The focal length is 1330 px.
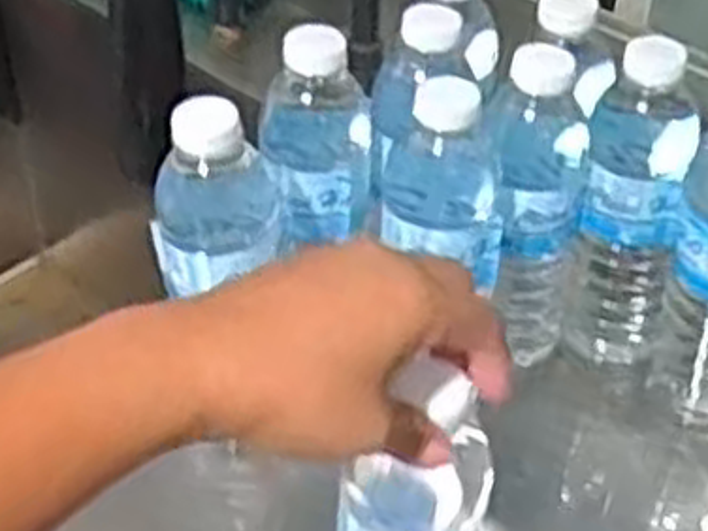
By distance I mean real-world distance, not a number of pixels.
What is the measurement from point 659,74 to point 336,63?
165mm

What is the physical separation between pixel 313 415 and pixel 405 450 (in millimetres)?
58

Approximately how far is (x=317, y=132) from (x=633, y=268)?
0.21m

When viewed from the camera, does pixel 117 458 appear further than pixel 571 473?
No

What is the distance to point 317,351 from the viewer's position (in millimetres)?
422

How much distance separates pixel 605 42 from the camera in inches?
28.88

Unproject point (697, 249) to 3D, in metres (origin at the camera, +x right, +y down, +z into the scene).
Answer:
(0.176, -0.008, 0.677)

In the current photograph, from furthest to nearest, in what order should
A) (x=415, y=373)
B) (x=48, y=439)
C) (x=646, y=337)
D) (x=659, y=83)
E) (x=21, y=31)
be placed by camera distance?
1. (x=21, y=31)
2. (x=646, y=337)
3. (x=659, y=83)
4. (x=415, y=373)
5. (x=48, y=439)

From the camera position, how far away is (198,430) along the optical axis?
406 mm

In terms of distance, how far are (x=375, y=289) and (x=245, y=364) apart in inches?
2.00

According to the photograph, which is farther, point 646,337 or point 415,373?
point 646,337

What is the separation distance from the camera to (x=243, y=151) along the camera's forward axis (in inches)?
26.32

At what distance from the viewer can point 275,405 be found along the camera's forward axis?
416 millimetres

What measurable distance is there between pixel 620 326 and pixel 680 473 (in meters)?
0.10

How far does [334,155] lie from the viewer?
0.70 m

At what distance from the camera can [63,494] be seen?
0.38m

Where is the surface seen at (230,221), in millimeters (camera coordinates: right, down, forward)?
(-62, -22, 675)

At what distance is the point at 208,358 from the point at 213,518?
36.0 centimetres

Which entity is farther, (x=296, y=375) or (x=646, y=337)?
(x=646, y=337)

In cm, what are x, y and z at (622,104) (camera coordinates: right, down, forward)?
(13.9, -8.3, 68.8)

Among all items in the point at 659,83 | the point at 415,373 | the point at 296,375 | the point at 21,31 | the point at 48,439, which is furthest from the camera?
the point at 21,31

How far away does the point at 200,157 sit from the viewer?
63.2 cm

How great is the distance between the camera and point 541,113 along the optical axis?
682mm
